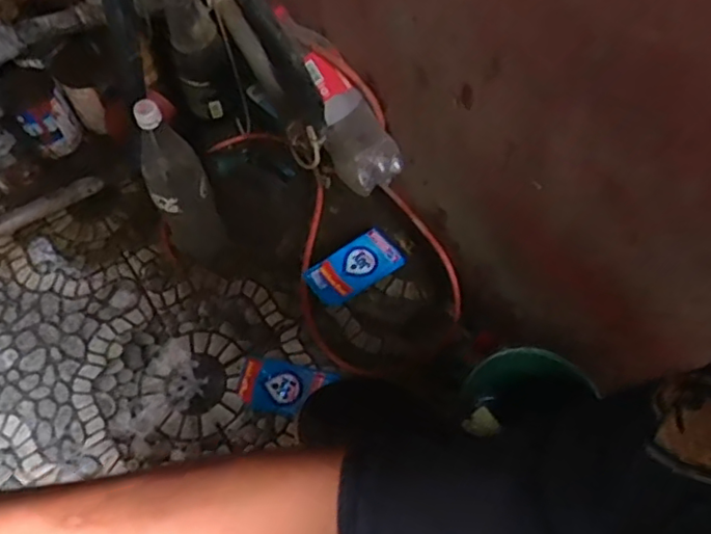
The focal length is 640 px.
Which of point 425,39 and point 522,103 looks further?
point 425,39

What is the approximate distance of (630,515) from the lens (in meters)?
0.271

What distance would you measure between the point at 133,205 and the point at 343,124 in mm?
433

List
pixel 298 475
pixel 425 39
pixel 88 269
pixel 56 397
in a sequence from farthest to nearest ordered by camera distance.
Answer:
pixel 88 269, pixel 56 397, pixel 425 39, pixel 298 475

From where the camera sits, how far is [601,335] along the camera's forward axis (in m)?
0.722

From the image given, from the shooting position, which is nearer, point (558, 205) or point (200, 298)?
point (558, 205)

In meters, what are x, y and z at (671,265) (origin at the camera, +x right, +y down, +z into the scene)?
(0.280, -0.001, 0.564)

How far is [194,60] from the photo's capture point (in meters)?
1.046

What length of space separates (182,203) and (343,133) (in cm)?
25.3

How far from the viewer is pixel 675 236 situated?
545 mm

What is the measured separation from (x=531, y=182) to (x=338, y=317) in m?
0.417

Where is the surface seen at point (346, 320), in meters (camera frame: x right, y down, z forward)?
(-0.015, 0.084, 0.998)

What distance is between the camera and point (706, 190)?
1.587ft

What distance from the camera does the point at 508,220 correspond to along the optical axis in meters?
0.782

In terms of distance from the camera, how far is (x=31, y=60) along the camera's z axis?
111.6 cm

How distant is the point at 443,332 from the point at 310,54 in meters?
0.456

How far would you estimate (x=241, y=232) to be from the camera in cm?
106.6

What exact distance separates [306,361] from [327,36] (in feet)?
1.600

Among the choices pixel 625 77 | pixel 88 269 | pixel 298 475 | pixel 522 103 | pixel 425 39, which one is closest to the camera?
pixel 298 475

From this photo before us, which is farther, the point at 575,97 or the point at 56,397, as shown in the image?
the point at 56,397

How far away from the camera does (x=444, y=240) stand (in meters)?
0.953

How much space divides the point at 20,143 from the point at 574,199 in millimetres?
894

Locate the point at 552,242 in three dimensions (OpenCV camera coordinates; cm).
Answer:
(22.3, -2.8, 71.9)
